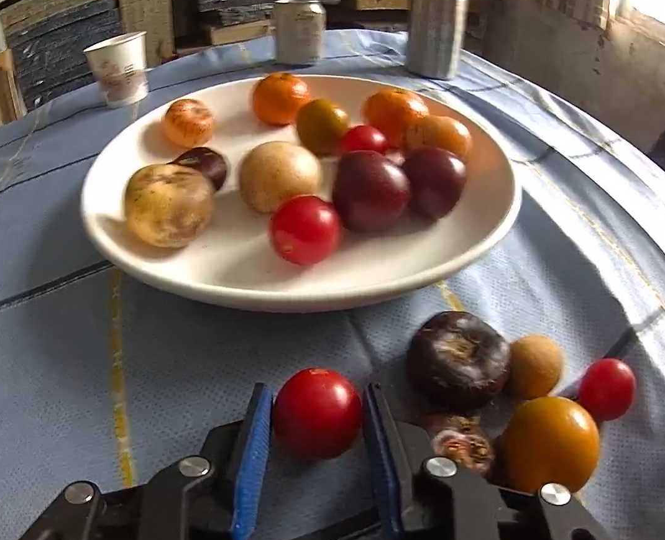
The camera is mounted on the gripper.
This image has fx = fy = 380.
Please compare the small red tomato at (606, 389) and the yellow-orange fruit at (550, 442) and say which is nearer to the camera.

the yellow-orange fruit

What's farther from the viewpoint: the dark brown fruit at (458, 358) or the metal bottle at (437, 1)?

the metal bottle

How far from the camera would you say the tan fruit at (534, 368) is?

12.8 centimeters

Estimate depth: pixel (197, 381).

14.3 centimeters

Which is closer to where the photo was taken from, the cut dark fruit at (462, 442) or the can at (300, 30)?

the cut dark fruit

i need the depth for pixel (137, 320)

16.2 centimeters

